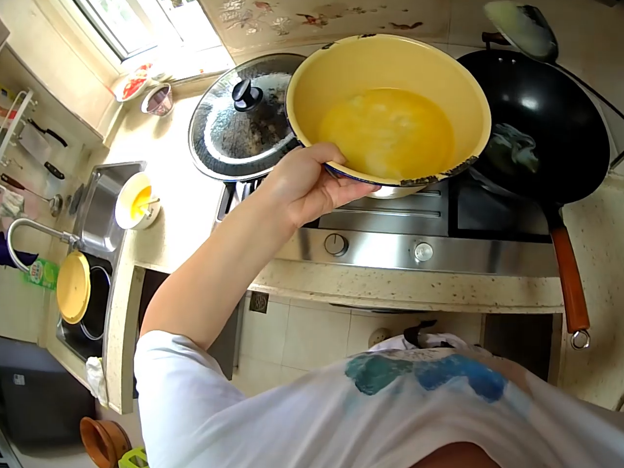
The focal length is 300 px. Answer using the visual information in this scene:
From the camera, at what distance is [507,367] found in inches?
10.26

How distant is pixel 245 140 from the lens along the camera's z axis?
1.666ft

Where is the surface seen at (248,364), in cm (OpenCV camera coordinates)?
(-34.5, 66.3, 142.7)

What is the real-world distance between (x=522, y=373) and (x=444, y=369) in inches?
3.53

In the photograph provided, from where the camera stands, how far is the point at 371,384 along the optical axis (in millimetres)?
263

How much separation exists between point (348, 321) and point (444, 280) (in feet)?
2.921

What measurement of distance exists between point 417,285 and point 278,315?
1039 mm

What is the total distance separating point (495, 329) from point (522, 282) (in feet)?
2.249

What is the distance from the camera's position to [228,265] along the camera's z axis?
277 mm

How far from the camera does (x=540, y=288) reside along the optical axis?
44.8cm

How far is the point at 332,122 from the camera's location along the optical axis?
429 mm

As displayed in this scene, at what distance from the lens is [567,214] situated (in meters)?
0.466

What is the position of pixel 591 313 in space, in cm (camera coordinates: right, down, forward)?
(55.3, 17.2, 39.1)

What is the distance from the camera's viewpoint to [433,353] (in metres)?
0.343

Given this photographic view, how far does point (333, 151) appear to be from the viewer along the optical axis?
0.954 ft

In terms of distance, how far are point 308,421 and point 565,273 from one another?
0.344 meters

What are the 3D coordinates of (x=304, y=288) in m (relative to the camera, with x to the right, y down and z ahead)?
(-0.015, 0.105, 0.581)
